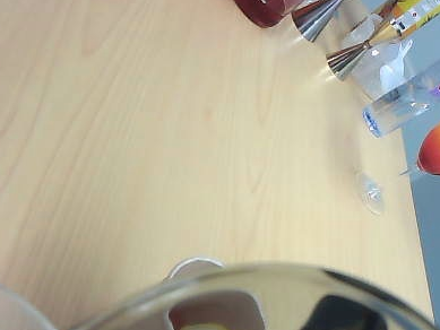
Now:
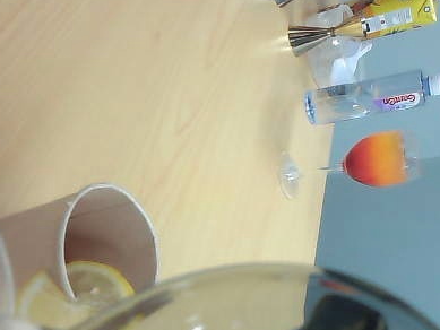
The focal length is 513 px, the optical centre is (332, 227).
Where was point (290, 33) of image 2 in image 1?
[329, 62]
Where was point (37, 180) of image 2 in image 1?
[145, 273]
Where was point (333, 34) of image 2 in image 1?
[369, 46]
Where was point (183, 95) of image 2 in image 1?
[248, 155]
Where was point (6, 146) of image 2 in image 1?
[110, 253]
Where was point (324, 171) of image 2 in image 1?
[404, 176]
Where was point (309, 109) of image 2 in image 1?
[370, 123]
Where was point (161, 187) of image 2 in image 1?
[253, 244]
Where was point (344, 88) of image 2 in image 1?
[397, 92]
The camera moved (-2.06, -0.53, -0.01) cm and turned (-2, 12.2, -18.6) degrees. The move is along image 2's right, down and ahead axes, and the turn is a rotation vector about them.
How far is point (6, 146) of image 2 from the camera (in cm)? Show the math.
Same point in image 1: (110, 253)
Lens distortion: small
Corrected for the turn = (110, 253) rotated by (2, -12.2, 18.6) degrees = (-27, 137)
Parallax in x = -27 - 6 = -33 px
Pixels from centre = -27 - 332 = -359 px
Depth = (focal length * move right - pixels from centre * move ahead) / parallax = (513 * (-2.06) - (-359) * (-0.01)) / (-33) = (-1056.78 - 3.59) / (-33) = -1060.37 / (-33) = 32.1 cm
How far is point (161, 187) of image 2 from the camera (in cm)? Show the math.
Same point in image 1: (253, 244)
Lens distortion: small
Corrected for the turn = (253, 244) rotated by (2, -12.2, 18.6) degrees = (139, 181)
Parallax in x = 139 - 161 = -22 px
Pixels from centre = 139 - 332 = -193 px
Depth = (focal length * move right - pixels from centre * move ahead) / parallax = (513 * (-2.06) - (-193) * (-0.01)) / (-22) = (-1056.78 - 1.93) / (-22) = -1058.71 / (-22) = 48.1 cm
